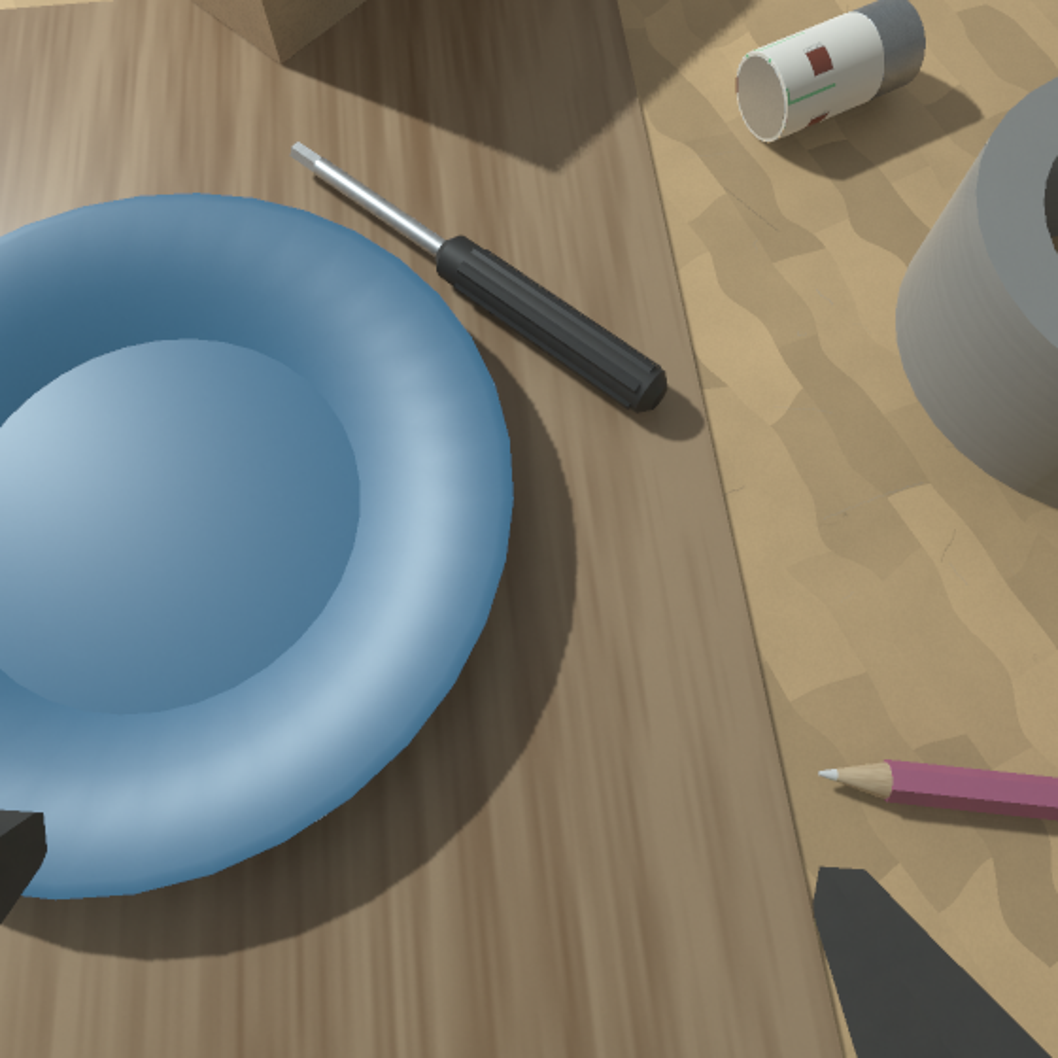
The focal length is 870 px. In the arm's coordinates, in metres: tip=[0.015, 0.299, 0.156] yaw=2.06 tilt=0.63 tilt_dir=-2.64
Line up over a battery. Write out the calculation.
Battery: pixel (830, 68)
Going straight down, the gripper lands at: (478, 861)
Offset right in the picture ≈ 0.085 m
Offset up in the picture ≈ 0.221 m
Picture right, in the arm's axes = (cos(yaw), sin(yaw)) = (cos(2.06), sin(2.06)) = (-0.470, 0.883)
Picture up, in the arm's axes = (-sin(yaw), cos(yaw)) = (-0.883, -0.470)
Move = offset right × picture right + offset up × picture up = 0.085 × (-0.470, 0.883) + 0.221 × (-0.883, -0.470) = (-0.235, -0.029) m
Target = tip + move = (0.015, 0.299) + (-0.235, -0.029) = (-0.220, 0.270) m
Distance to move = √((-0.235)² + (-0.029)²) = 0.237 m
Lined up before moving (within 0.02 m)? 0.237 ≥ 0.02, so no
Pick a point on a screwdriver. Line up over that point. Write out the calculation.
Screwdriver: pixel (514, 299)
Going straight down, the gripper lands at: (478, 861)
Offset right in the picture ≈ -0.002 m
Offset up in the picture ≈ 0.141 m
Picture right, in the arm's axes = (cos(yaw), sin(yaw)) = (cos(2.06), sin(2.06)) = (-0.470, 0.883)
Picture up, in the arm's axes = (-sin(yaw), cos(yaw)) = (-0.883, -0.470)
Move = offset right × picture right + offset up × picture up = -0.002 × (-0.470, 0.883) + 0.141 × (-0.883, -0.470) = (-0.124, -0.068) m
Target = tip + move = (0.015, 0.299) + (-0.124, -0.068) = (-0.109, 0.231) m
Distance to move = √((-0.124)² + (-0.068)²) = 0.141 m
Lined up before moving (within 0.02 m)? 0.141 ≥ 0.02, so no
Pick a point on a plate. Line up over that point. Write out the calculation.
Plate: pixel (227, 528)
Going straight down, the gripper lands at: (478, 861)
Offset right in the picture ≈ -0.070 m
Offset up in the picture ≈ 0.075 m
Picture right, in the arm's axes = (cos(yaw), sin(yaw)) = (cos(2.06), sin(2.06)) = (-0.470, 0.883)
Picture up, in the arm's axes = (-sin(yaw), cos(yaw)) = (-0.883, -0.470)
Move = offset right × picture right + offset up × picture up = -0.070 × (-0.470, 0.883) + 0.075 × (-0.883, -0.470) = (-0.033, -0.097) m
Target = tip + move = (0.015, 0.299) + (-0.033, -0.097) = (-0.018, 0.202) m
Distance to move = √((-0.033)² + (-0.097)²) = 0.102 m
Lined up before moving (within 0.02 m)? 0.102 ≥ 0.02, so no
